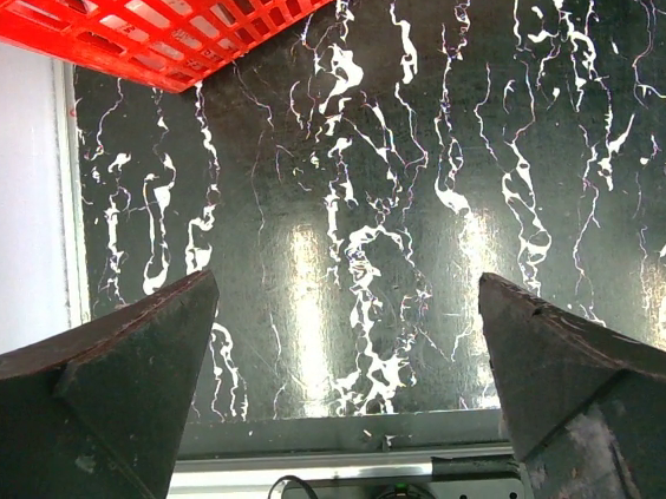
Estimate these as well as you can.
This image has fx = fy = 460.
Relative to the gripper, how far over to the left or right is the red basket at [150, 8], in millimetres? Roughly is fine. left 107 mm
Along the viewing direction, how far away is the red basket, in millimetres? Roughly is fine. ~247 mm
